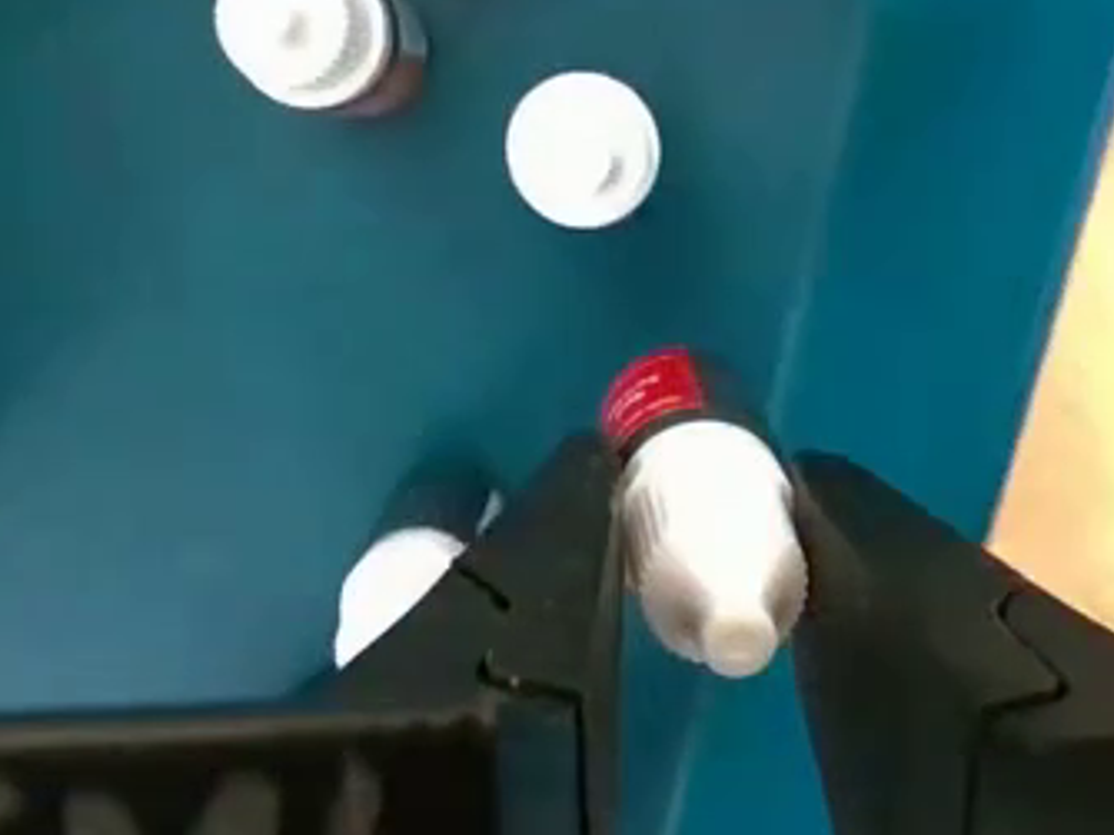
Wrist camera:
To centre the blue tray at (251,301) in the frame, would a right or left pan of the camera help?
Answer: Left
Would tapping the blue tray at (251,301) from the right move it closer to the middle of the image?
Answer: No
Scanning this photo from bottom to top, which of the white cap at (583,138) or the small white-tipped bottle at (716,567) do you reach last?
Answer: The white cap
